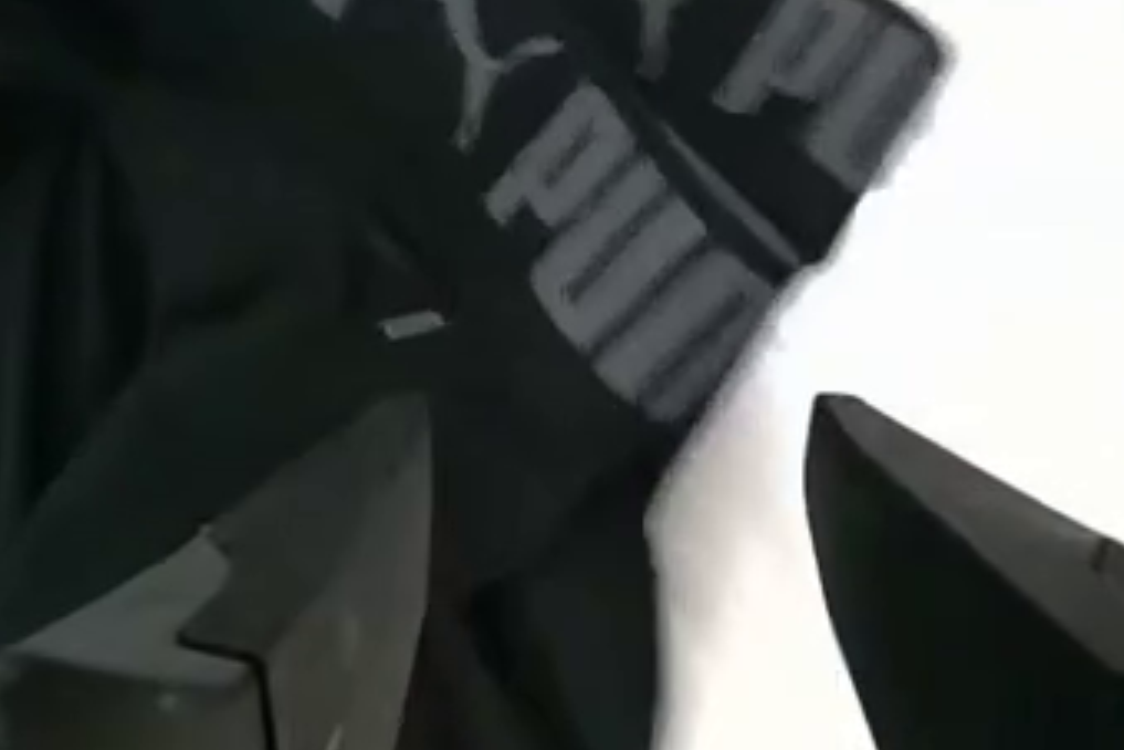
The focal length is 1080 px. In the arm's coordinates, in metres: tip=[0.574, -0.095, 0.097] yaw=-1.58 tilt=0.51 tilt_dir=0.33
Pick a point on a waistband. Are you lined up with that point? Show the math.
Waistband: pixel (575, 61)
Spot straight below the gripper: (661, 423)
Error right in the image ≈ -0.016 m
Error up in the image ≈ 0.069 m
Image right, in the arm's axes = (cos(yaw), sin(yaw)) = (cos(-1.58), sin(-1.58)) = (-0.009, -1.000)
Image up, in the arm's axes = (-sin(yaw), cos(yaw)) = (1.000, -0.009)
Move = error right × image right + error up × image up = -0.016 × (-0.009, -1.000) + 0.069 × (1.000, -0.009) = (0.069, 0.015) m
New position = tip + move = (0.574, -0.095) + (0.069, 0.015) = (0.643, -0.080) m
Distance to move = √(0.069² + 0.015²) = 0.071 m
Lined up (within 0.02 m)? 0.071 ≥ 0.02, so no
